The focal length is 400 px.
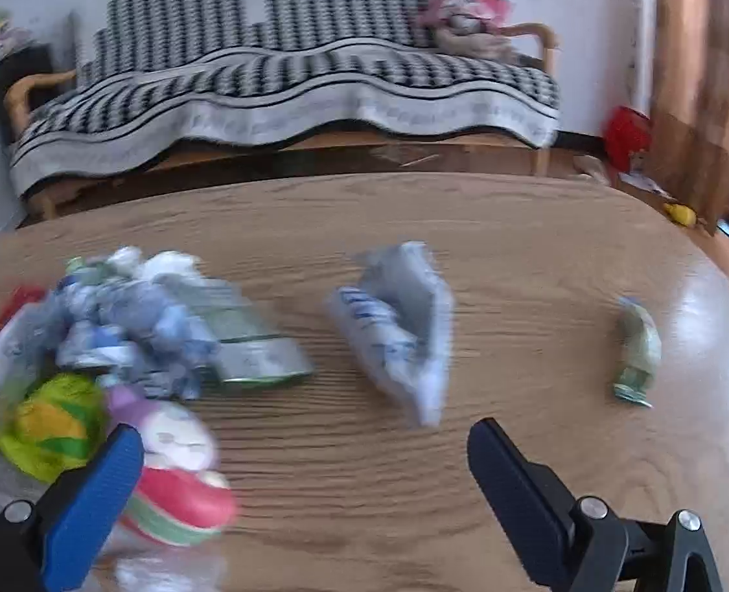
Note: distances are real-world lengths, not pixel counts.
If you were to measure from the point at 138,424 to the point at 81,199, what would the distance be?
171.8 centimetres

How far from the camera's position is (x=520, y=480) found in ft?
0.261

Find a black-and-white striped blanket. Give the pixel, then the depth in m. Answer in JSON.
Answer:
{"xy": [291, 81], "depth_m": 0.872}

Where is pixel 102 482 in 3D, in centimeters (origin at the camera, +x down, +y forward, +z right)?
(4.5, 7.2, -6.2)

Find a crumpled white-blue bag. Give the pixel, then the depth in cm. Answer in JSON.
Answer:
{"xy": [402, 327], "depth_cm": 20.9}

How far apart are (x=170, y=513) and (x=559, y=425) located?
19.9 centimetres

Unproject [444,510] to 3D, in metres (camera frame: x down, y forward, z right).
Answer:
(0.098, 0.164, 0.041)

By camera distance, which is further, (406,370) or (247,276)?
(247,276)

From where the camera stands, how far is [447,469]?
0.180 m

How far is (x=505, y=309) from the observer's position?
268 millimetres

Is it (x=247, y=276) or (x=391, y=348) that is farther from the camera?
(x=247, y=276)

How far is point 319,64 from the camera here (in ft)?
2.979

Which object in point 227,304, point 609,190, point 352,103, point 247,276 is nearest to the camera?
point 227,304

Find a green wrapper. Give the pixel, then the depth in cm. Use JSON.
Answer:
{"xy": [638, 356], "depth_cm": 20.6}

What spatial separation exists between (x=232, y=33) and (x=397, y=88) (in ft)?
2.359

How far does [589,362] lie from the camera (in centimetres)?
23.3

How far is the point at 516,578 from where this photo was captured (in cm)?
13.6

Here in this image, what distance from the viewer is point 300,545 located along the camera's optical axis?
0.149m

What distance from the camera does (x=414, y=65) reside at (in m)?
0.915

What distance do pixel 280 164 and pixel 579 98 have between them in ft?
5.208
